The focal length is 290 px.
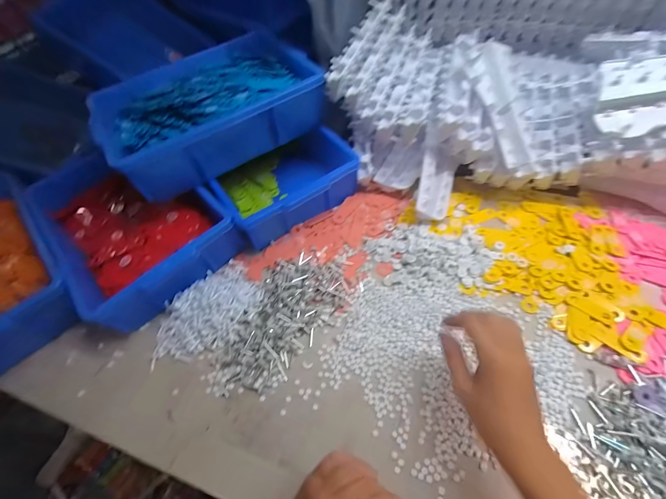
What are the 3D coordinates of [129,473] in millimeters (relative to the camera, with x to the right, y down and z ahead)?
(-543, 599, 780)

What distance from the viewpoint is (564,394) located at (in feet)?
1.257

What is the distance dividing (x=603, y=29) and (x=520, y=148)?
14.54 inches

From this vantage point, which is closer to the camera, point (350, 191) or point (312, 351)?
point (312, 351)

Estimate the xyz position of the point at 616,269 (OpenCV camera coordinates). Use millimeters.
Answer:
(444, 31, 459)

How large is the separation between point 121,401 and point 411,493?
0.406 metres

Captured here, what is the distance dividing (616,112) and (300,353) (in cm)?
59.4

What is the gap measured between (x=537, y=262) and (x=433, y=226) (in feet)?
0.563

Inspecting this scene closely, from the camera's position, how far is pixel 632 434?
0.347 metres

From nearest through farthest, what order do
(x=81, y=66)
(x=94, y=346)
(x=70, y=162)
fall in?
(x=94, y=346)
(x=70, y=162)
(x=81, y=66)

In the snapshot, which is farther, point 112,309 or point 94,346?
point 94,346

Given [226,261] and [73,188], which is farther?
[73,188]

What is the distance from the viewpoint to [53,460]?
29.59 inches

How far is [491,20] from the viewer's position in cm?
61.9

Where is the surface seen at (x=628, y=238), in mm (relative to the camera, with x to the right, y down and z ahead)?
(500, -18, 495)

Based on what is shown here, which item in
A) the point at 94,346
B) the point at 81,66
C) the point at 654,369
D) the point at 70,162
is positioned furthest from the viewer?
the point at 81,66

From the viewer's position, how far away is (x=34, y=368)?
0.443 meters

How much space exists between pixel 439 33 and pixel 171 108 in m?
0.587

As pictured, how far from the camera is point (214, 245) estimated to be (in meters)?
0.470

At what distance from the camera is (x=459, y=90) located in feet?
1.589

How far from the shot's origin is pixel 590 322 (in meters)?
0.426

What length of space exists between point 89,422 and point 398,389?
0.425 m

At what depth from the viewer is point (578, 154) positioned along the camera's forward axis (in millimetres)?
475
